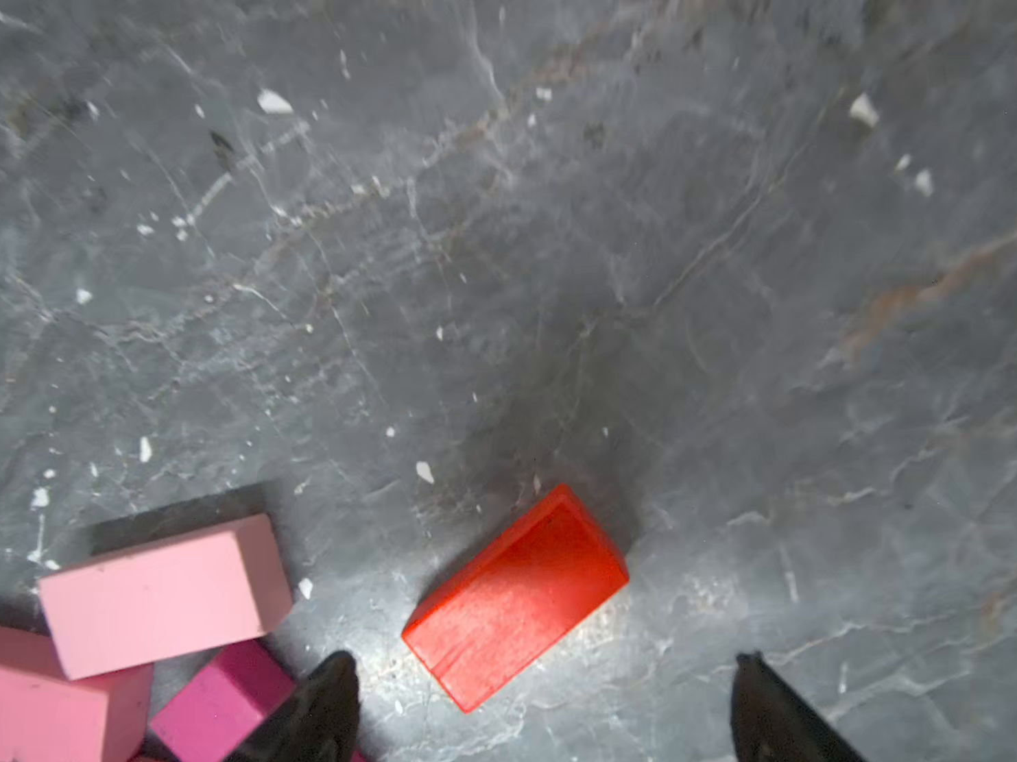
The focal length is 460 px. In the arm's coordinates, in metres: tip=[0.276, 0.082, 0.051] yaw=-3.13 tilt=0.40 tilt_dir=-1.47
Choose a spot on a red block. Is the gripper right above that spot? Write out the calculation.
Red block: at (550, 569)
Going straight down, the gripper lands at: (558, 612)
Gap right in the picture ≈ -0.003 m
Gap up in the picture ≈ 0.011 m
Picture right, in the arm's axes = (cos(yaw), sin(yaw)) = (cos(-3.13), sin(-3.13)) = (-1.000, -0.012)
Picture up, in the arm's axes = (-sin(yaw), cos(yaw)) = (0.012, -1.000)
Move = gap right * picture right + gap up * picture up = -0.003 * (-1.000, -0.012) + 0.011 * (0.012, -1.000) = (0.003, -0.011) m
Goal = tip + move = (0.276, 0.082) + (0.003, -0.011) = (0.279, 0.071) m
Length of the move = sqrt(0.003^2 + (-0.011)^2) = 0.011 m
Lined up (within 0.02 m)? 0.011 < 0.02, so yes
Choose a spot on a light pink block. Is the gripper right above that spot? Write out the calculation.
Light pink block: at (193, 592)
Going straight down, the gripper lands at: (558, 612)
Gap right in the picture ≈ -0.101 m
Gap up in the picture ≈ 0.002 m
Picture right, in the arm's axes = (cos(yaw), sin(yaw)) = (cos(-3.13), sin(-3.13)) = (-1.000, -0.012)
Picture up, in the arm's axes = (-sin(yaw), cos(yaw)) = (0.012, -1.000)
Move = gap right * picture right + gap up * picture up = -0.101 * (-1.000, -0.012) + 0.002 * (0.012, -1.000) = (0.101, -0.001) m
Goal = tip + move = (0.276, 0.082) + (0.101, -0.001) = (0.377, 0.081) m
Length of the move = sqrt(0.101^2 + (-0.001)^2) = 0.101 m
Lined up (within 0.02 m)? 0.101 >= 0.02, so no
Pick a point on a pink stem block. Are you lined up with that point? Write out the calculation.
Pink stem block: at (230, 697)
Going straight down, the gripper lands at: (558, 612)
Gap right in the picture ≈ -0.092 m
Gap up in the picture ≈ -0.027 m
Picture right, in the arm's axes = (cos(yaw), sin(yaw)) = (cos(-3.13), sin(-3.13)) = (-1.000, -0.012)
Picture up, in the arm's axes = (-sin(yaw), cos(yaw)) = (0.012, -1.000)
Move = gap right * picture right + gap up * picture up = -0.092 * (-1.000, -0.012) + (-0.027) * (0.012, -1.000) = (0.092, 0.028) m
Goal = tip + move = (0.276, 0.082) + (0.092, 0.028) = (0.368, 0.110) m
Length of the move = sqrt(0.092^2 + 0.028^2) = 0.096 m
Lined up (within 0.02 m)? 0.096 >= 0.02, so no
